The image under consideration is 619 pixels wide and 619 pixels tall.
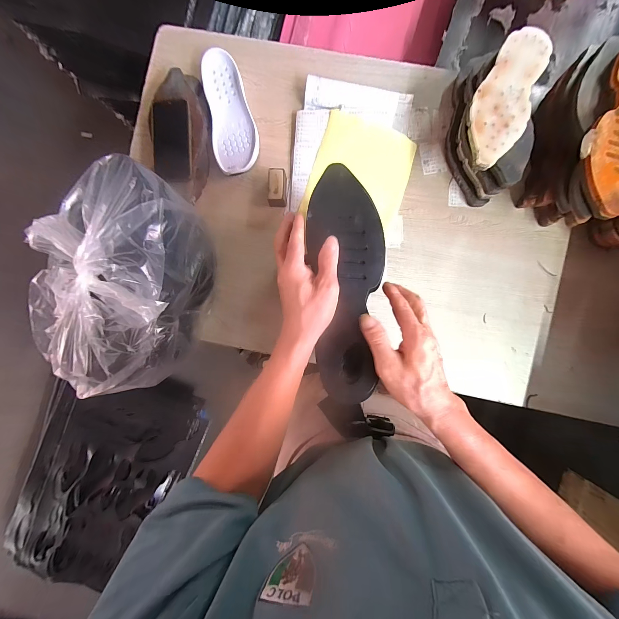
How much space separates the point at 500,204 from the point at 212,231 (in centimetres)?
61.3

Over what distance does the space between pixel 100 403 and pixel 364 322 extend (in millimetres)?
1291

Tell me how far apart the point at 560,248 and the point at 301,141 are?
0.592m

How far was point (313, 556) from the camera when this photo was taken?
19.6 centimetres

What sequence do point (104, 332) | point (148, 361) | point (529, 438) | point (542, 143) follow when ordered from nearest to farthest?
1. point (104, 332)
2. point (148, 361)
3. point (542, 143)
4. point (529, 438)

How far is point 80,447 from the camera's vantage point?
44.49 inches

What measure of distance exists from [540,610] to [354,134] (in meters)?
0.689

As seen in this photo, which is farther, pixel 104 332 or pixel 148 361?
pixel 148 361

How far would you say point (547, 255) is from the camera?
57.0 cm

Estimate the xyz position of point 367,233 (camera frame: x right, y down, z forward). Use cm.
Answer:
(7.4, -9.7, 34.6)

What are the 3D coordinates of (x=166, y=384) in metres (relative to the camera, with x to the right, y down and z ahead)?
(-0.618, 0.324, 1.177)

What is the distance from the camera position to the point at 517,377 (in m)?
0.562

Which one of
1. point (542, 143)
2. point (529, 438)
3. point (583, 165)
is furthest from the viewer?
point (529, 438)

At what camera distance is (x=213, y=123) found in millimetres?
583

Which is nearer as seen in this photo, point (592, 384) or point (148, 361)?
point (148, 361)

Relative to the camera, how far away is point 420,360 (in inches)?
11.24

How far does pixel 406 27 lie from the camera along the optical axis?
110.3 cm

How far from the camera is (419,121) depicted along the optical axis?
23.31 inches

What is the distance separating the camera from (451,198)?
1.903 feet

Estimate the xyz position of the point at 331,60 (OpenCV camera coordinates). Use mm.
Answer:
(50, -559, 610)

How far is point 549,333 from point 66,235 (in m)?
0.837

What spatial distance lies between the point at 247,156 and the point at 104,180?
30.1cm
